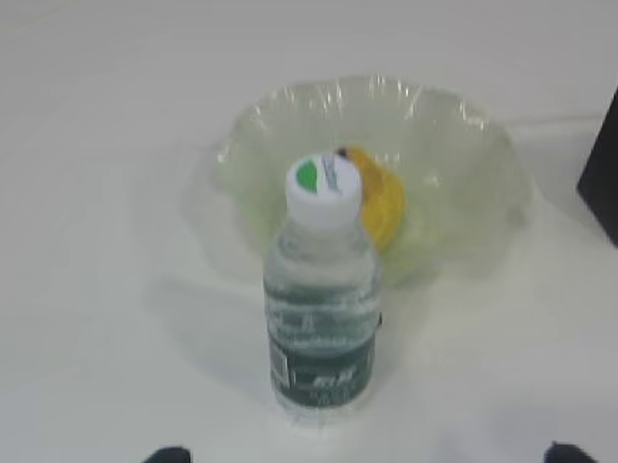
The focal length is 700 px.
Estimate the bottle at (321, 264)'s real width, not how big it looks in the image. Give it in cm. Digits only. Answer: 5.5
